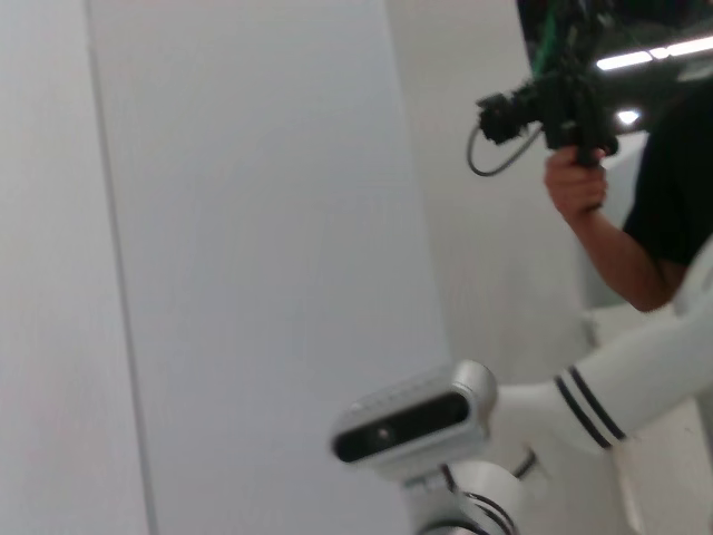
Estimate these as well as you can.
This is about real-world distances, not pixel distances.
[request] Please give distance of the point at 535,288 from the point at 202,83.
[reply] 116.1 cm
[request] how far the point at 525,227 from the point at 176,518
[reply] 128.4 cm
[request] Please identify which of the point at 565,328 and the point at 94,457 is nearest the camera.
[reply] the point at 94,457
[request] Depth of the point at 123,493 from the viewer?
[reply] 76.2 cm
